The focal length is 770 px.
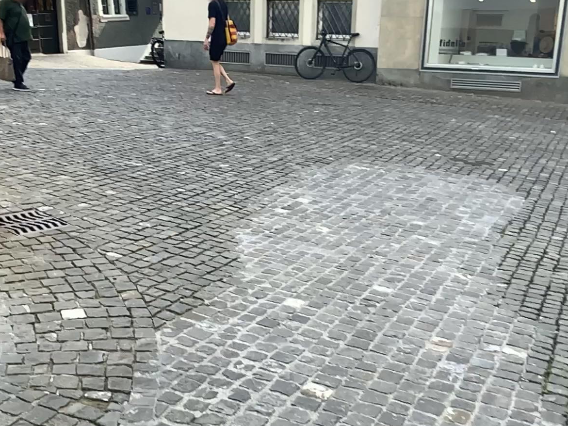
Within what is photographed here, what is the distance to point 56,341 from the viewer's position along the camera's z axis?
3301 mm

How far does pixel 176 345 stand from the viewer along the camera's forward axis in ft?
11.1

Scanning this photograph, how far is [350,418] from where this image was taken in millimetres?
2930

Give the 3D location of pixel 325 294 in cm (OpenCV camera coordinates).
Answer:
(23, 45, 426)

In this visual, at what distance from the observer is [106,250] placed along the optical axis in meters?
4.61

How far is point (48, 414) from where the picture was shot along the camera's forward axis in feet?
8.85

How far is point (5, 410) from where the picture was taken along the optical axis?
2.69 meters

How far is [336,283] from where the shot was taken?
445cm

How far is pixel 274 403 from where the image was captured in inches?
117

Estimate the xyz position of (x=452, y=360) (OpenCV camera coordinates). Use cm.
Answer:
(78, 68, 362)

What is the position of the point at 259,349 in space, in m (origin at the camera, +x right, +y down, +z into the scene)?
(-0.11, 0.61, 3.45)

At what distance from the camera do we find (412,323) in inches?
158
